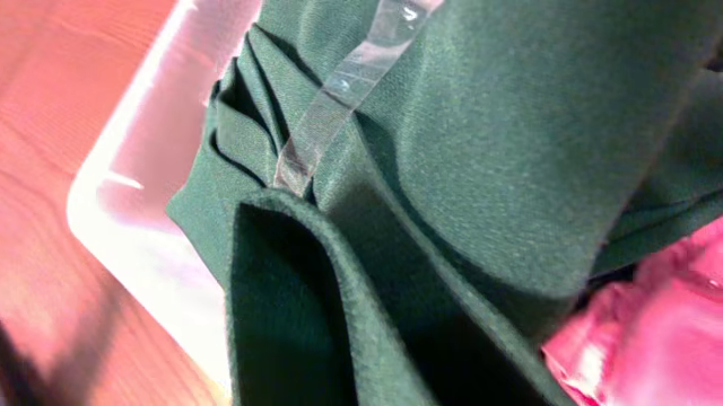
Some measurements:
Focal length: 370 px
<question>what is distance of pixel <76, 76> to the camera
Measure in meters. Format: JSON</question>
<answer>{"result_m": 0.536}</answer>
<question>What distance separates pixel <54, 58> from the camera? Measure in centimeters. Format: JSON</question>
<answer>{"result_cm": 58.6}</answer>
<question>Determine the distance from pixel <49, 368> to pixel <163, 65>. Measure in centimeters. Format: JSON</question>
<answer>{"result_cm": 36.4}</answer>
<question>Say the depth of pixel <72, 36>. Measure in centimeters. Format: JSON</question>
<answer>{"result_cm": 57.9}</answer>
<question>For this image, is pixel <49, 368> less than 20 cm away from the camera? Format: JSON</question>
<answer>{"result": false}</answer>
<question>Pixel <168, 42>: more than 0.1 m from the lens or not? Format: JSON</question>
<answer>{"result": true}</answer>
